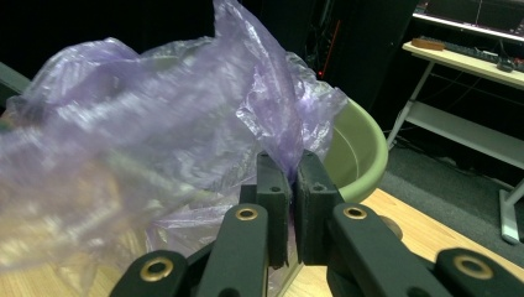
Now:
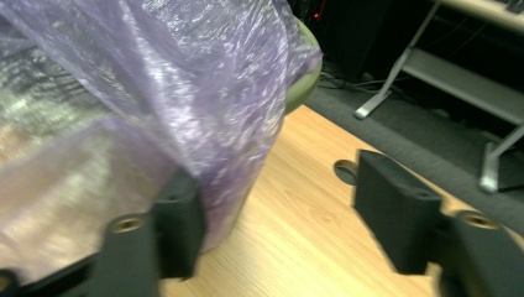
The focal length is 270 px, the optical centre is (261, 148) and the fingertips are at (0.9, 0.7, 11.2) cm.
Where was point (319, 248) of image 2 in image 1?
out of view
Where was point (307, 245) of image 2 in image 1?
out of view
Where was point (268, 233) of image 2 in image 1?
[319, 293]
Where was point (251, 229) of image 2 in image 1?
[303, 289]
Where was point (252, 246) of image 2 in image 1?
out of view
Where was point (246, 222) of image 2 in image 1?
[297, 282]
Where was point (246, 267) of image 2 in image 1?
out of view
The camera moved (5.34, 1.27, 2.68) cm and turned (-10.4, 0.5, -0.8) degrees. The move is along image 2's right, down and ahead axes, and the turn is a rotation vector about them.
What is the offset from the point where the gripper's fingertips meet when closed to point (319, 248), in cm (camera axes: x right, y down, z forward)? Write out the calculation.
Same point in image 1: out of view, so can't triangulate
Depth by eye ≈ 29.8 cm
Right of the camera = (x - centre x) * depth / focal length = (319 - 261) * 29.8 / 270 = 6.4 cm
Down from the camera = (y - centre y) * depth / focal length = (248 - 148) * 29.8 / 270 = 11.0 cm
Offset = (right, down, depth) - fingertips = (6.4, 11.0, 29.8) - (0.9, 0.7, 11.2) = (5.5, 10.3, 18.6) cm
Between the fingers? no
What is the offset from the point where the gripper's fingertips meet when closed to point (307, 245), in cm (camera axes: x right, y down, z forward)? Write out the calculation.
Same point in image 1: out of view, so can't triangulate
Depth by eye ≈ 29.7 cm
Right of the camera = (x - centre x) * depth / focal length = (307 - 261) * 29.7 / 270 = 5.1 cm
Down from the camera = (y - centre y) * depth / focal length = (245 - 148) * 29.7 / 270 = 10.7 cm
Offset = (right, down, depth) - fingertips = (5.1, 10.7, 29.7) - (0.9, 0.7, 11.2) = (4.2, 10.0, 18.5) cm
Between the fingers? no
